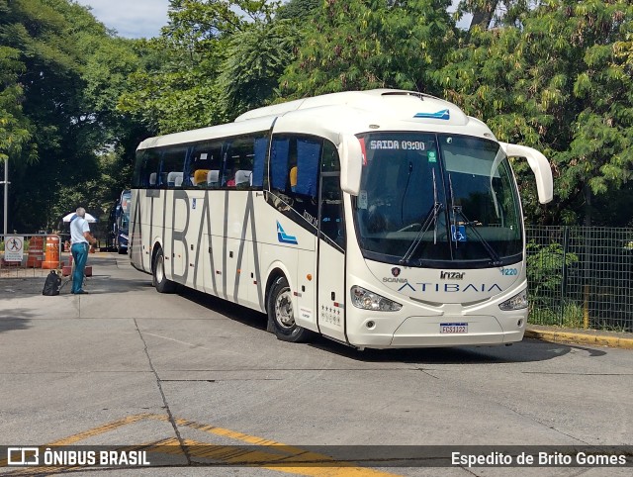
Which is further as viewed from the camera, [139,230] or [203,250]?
[139,230]

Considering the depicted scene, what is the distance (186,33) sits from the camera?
4325cm

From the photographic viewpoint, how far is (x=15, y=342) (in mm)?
13156

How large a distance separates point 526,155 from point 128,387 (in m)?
6.39

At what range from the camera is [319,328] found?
12484 millimetres

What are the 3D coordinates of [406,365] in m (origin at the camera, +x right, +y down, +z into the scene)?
(1.12, 1.60, 11.91)

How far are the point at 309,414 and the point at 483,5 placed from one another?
14922mm

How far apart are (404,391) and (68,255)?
18545mm

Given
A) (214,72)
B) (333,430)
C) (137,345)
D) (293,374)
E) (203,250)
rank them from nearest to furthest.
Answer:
(333,430) < (293,374) < (137,345) < (203,250) < (214,72)

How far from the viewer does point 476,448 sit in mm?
7484

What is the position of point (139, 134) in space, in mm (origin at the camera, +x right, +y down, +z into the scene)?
(-10661, -6301, 57250)

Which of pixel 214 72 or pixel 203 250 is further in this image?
pixel 214 72

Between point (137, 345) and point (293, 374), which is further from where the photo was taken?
point (137, 345)

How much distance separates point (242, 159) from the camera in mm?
15766

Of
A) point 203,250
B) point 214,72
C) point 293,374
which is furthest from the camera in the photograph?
point 214,72

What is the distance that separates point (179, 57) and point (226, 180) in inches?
1204

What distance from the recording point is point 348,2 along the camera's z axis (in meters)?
23.8

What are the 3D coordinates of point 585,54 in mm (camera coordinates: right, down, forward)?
(5324, -3638, 18797)

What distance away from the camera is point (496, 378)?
436 inches

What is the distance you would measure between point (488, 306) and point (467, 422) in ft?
12.3

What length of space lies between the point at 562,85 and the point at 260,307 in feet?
26.5

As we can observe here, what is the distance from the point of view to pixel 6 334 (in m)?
14.0

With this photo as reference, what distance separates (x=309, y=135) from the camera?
13109mm
